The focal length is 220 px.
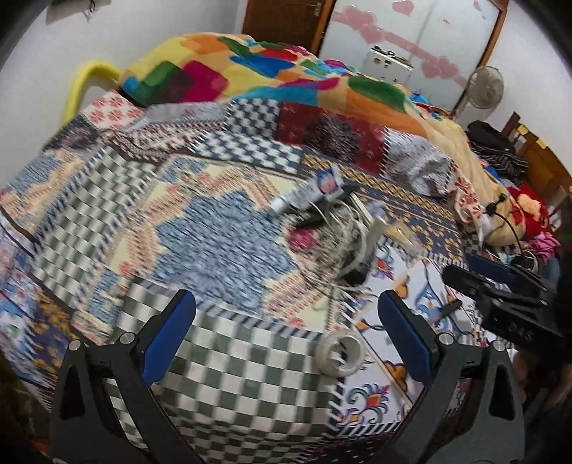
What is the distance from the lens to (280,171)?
267 millimetres

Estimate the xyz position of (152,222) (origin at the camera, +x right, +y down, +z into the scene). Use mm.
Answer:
(-138, -8, 195)

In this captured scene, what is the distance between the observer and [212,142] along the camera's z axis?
285mm

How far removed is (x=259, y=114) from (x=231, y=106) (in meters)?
0.065

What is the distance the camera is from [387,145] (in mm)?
350

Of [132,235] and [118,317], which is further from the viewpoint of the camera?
[132,235]

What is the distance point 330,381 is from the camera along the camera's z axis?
0.144m

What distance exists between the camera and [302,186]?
23.3cm

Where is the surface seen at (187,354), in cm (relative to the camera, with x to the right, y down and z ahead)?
(-7.5, 9.4, 13.5)

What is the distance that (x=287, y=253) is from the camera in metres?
0.204

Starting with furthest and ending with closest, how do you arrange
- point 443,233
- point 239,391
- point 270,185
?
1. point 443,233
2. point 270,185
3. point 239,391

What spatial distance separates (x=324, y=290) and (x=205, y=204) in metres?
0.146

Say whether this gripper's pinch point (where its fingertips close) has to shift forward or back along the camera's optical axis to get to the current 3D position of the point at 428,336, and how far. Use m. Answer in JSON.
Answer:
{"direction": "back", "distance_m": 0.062}

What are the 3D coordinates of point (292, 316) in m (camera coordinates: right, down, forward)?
(0.005, 0.071, 0.172)

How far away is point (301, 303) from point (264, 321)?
0.114 feet

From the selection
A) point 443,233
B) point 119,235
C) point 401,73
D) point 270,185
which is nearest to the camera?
point 119,235

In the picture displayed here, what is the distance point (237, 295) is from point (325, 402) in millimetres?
117

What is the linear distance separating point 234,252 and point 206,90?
1.357 feet

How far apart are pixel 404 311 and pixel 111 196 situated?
0.303 m

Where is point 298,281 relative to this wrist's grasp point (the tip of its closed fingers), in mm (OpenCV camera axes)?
(11, 11, 60)

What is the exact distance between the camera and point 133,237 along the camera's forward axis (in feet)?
0.593

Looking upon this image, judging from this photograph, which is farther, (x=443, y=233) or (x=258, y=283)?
(x=443, y=233)

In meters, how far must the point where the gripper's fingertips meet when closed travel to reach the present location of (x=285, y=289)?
0.056

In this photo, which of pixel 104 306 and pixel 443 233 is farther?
pixel 443 233

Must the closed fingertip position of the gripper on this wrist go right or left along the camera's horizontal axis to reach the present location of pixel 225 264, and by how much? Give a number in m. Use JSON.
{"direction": "left", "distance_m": 0.054}

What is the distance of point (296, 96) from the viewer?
0.345 m

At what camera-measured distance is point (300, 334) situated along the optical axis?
0.537ft
